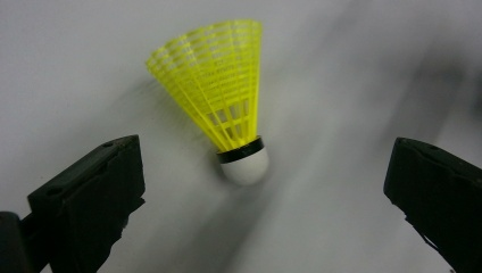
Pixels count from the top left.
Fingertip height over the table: 44mm.
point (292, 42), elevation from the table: 0mm.
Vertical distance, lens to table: 152mm.
